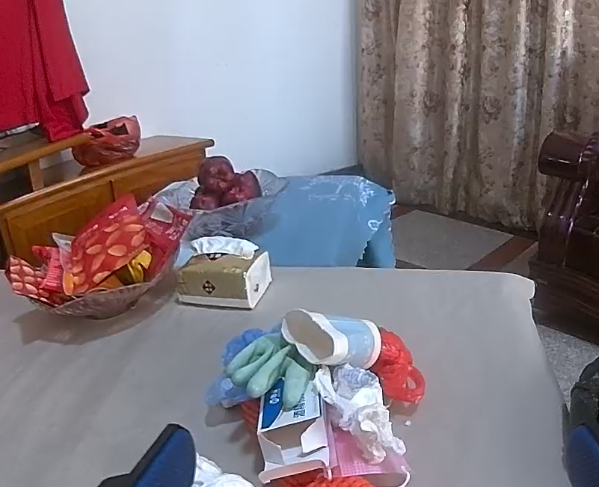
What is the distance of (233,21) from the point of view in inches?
80.01

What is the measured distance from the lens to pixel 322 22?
2.42 meters

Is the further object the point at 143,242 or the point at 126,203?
the point at 126,203

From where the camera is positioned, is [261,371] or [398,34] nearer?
[261,371]

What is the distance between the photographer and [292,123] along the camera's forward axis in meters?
2.47

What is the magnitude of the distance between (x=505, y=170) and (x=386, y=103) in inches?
31.85

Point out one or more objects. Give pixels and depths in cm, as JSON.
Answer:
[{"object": "desk", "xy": [8, 420], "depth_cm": 43.4}]

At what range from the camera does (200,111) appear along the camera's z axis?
2.06 meters

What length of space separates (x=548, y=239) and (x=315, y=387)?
117.6 cm

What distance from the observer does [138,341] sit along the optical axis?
22.55 inches

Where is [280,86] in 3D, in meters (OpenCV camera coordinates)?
(-0.124, -0.830, 2.338)

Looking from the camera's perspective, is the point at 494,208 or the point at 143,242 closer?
the point at 143,242

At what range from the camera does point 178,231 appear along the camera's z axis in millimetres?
674

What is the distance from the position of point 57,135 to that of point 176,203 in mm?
740

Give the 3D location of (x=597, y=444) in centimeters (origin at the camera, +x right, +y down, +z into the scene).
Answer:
(6.6, 4.5, 8.0)

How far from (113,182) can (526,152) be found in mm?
1772

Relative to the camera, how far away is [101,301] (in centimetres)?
56.9

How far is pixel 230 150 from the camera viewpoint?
223.4cm
